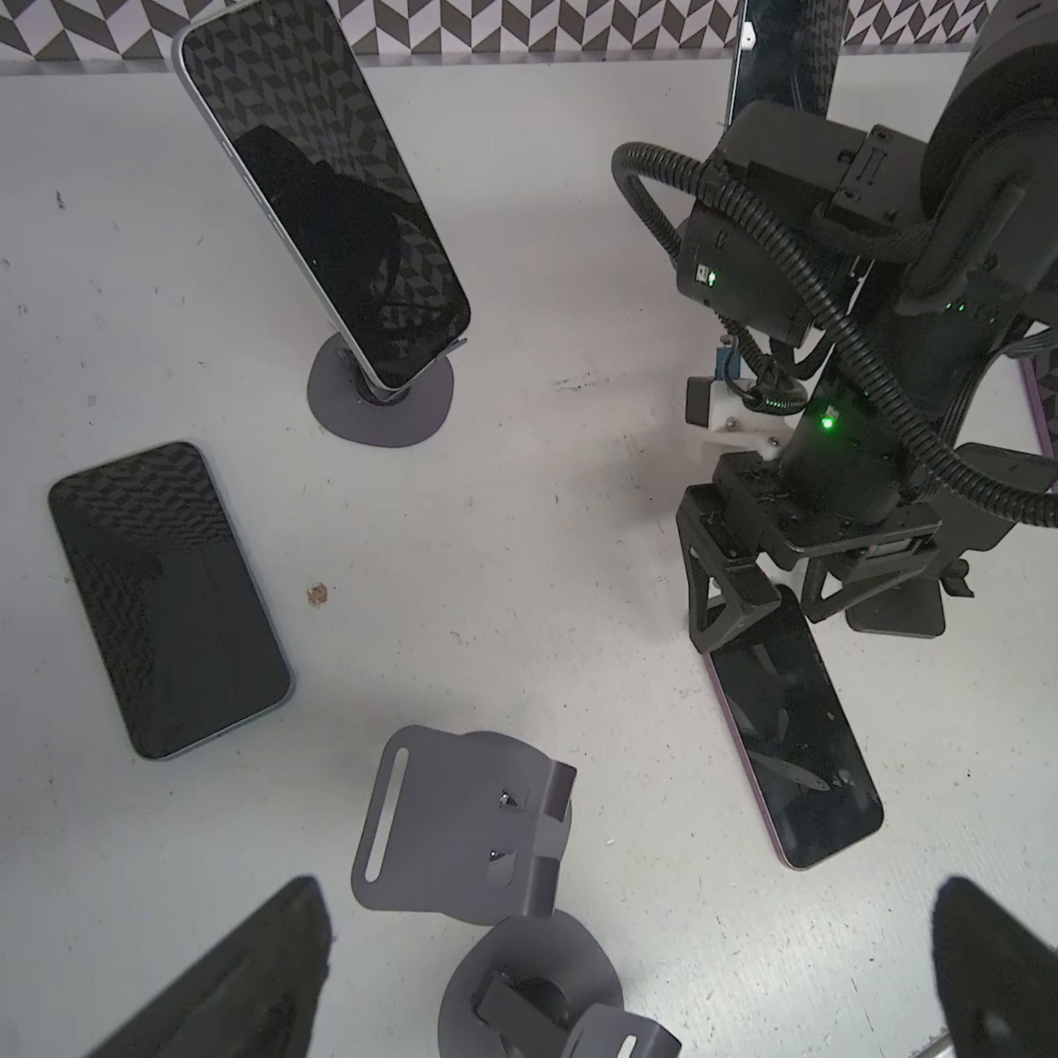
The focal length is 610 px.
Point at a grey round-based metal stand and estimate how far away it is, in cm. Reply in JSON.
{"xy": [381, 422], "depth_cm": 37.7}
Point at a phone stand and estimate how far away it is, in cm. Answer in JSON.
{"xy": [467, 810], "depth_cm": 24.3}
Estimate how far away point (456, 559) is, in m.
0.361
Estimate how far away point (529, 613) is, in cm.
36.0
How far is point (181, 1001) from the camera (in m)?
0.066
